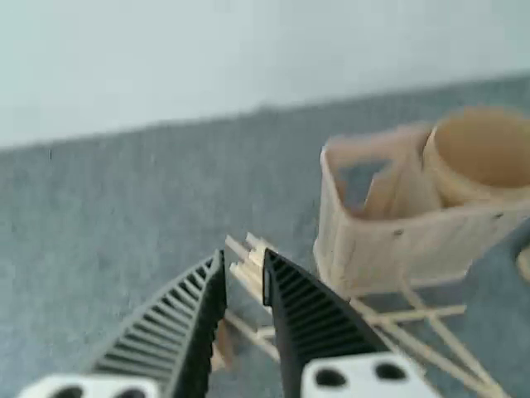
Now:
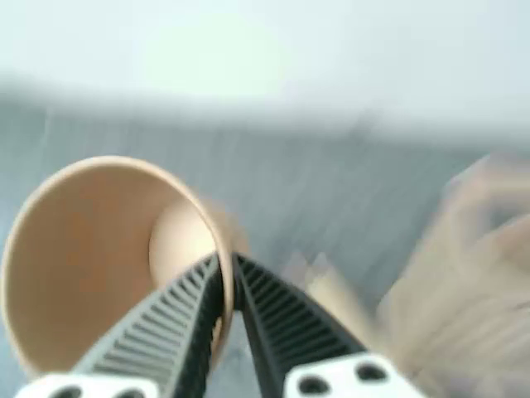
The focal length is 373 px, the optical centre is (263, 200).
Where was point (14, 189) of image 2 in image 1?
out of view
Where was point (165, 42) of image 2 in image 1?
[66, 75]
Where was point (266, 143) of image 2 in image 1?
[185, 148]
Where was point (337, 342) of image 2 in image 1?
on the gripper
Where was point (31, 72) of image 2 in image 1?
out of view
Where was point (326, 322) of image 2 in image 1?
on the gripper
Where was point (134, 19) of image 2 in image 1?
[30, 61]
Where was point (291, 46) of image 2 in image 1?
[185, 55]
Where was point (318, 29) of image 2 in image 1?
[204, 36]
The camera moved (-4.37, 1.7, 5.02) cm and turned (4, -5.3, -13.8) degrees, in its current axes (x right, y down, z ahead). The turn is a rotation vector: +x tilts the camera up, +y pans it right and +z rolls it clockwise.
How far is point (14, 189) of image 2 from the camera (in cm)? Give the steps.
Same point in image 1: out of view, so can't triangulate
Depth by eye: about 40.8 cm
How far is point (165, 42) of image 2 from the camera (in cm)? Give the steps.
Same point in image 1: (66, 75)
Lens distortion: small
Corrected for the turn = (66, 75) rotated by (-4, 5.3, 13.8) degrees = (142, 71)
Disparity in y = 71 - 42 = 29 px
Pixels from centre = 71 - 200 = -129 px
Depth = (focal length * move down - pixels from centre * move ahead) / disparity = (373 * 1.7 - (-129) * 5.02) / 29 = (634.1 - (-647.58)) / 29 = 1281.68 / 29 = 44.2 cm
